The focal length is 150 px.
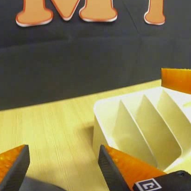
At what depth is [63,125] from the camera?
547 millimetres

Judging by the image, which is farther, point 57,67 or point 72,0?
point 57,67

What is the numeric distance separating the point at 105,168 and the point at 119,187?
3.7cm

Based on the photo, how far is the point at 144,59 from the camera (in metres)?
0.666

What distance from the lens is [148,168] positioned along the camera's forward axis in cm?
10.2

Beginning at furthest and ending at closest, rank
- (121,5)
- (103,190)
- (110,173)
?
(121,5) → (103,190) → (110,173)

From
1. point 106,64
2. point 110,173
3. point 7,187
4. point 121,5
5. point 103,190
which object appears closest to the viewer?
point 7,187

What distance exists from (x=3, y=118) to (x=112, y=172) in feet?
1.956

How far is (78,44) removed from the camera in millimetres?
526

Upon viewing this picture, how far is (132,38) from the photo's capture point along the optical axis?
0.580 m

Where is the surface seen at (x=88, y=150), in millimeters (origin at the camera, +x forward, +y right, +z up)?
(456, -14, -203)

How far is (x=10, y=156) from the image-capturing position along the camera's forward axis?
0.105 meters

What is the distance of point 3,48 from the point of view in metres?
0.413

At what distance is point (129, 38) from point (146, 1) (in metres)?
0.206

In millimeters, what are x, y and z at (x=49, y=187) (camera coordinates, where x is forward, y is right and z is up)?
(299, -99, -272)

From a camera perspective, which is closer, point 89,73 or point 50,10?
point 50,10

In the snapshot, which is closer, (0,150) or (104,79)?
(0,150)

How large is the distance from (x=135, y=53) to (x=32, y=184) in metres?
0.677

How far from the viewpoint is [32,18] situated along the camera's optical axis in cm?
38.3

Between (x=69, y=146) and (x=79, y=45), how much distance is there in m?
0.415

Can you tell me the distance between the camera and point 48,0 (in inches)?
14.31

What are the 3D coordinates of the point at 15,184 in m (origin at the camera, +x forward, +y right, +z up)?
(0.082, -0.055, -0.079)

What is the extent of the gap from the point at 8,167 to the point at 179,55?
0.828m
